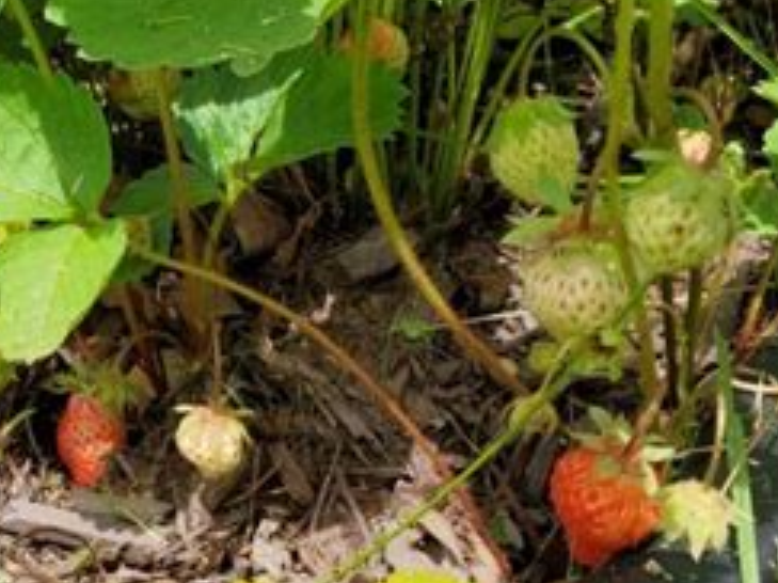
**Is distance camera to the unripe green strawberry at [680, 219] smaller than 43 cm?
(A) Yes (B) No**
(B) No

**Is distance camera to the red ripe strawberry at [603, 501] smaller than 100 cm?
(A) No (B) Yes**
(B) Yes

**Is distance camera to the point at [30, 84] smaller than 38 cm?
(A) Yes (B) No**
(B) No

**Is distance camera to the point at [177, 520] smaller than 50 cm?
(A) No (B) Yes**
(A) No

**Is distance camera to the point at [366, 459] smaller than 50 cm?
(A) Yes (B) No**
(B) No

